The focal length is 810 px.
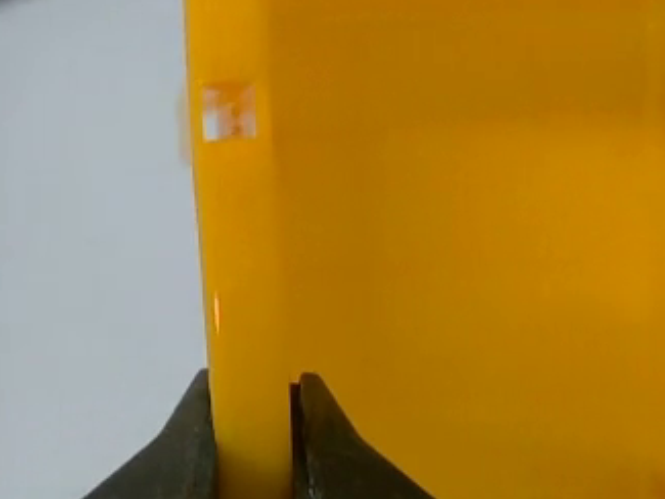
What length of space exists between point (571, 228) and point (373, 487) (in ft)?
0.369

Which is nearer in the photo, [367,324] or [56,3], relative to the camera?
[367,324]

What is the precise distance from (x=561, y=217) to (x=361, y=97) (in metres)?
0.053

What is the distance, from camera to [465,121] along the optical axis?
18.0 centimetres

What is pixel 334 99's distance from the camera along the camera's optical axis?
0.573 ft

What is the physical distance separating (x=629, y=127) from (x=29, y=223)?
1.547ft

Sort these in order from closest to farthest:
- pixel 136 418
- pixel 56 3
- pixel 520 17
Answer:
pixel 520 17 < pixel 136 418 < pixel 56 3

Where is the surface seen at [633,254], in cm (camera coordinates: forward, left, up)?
(19.0, -6.8, -0.1)

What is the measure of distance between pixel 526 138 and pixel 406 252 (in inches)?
1.46

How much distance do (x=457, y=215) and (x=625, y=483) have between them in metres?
0.076

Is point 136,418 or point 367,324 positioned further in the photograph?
point 136,418

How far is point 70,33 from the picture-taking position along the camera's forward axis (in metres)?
0.593

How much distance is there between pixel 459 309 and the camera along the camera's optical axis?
0.184m

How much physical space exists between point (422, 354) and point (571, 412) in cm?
3.9

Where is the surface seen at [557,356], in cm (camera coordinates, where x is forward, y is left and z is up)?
(18.8, -5.1, -2.5)

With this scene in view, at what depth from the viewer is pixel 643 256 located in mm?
190

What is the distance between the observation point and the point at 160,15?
0.524m

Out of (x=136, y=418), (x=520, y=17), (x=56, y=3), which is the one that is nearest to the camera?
(x=520, y=17)

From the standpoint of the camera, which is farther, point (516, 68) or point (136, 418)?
point (136, 418)

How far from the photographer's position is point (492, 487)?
18.7cm

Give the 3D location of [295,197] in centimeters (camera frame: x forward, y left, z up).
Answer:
(17.7, 0.8, 1.1)

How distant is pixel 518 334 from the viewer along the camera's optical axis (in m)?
0.186

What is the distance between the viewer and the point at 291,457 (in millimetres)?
106
